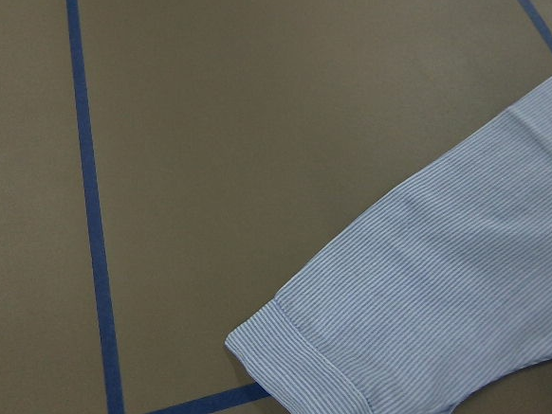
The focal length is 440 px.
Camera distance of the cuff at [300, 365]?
26.6 centimeters.
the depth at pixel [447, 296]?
29.5 centimeters.
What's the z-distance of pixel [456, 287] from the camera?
29.7 centimeters.
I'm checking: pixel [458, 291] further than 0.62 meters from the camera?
No.
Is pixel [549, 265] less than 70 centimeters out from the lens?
Yes.
